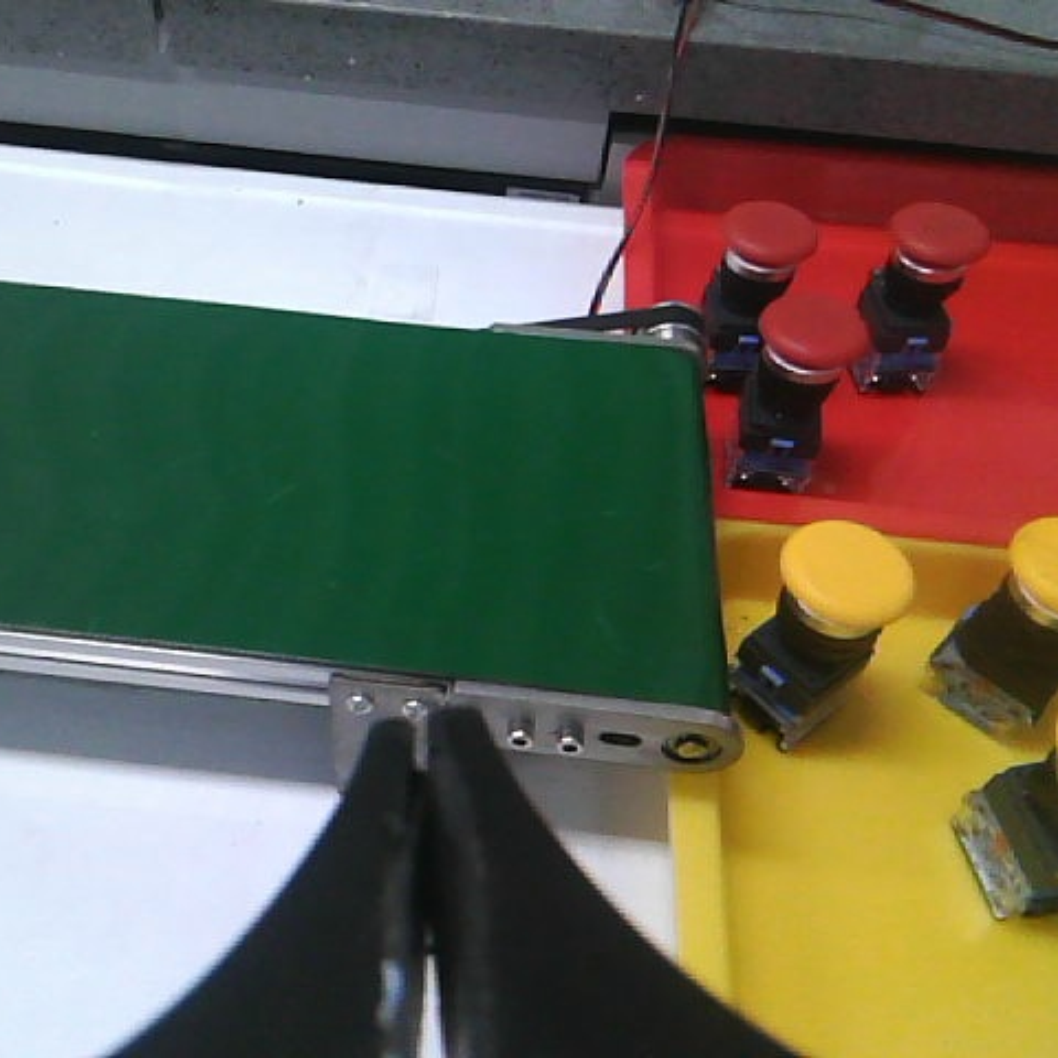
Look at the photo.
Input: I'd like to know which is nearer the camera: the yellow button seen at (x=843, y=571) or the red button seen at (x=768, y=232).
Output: The yellow button
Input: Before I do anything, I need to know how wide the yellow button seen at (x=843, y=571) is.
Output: 0.036m
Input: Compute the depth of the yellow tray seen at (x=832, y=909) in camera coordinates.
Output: 0.328m
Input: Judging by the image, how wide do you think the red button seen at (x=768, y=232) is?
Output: 0.035m
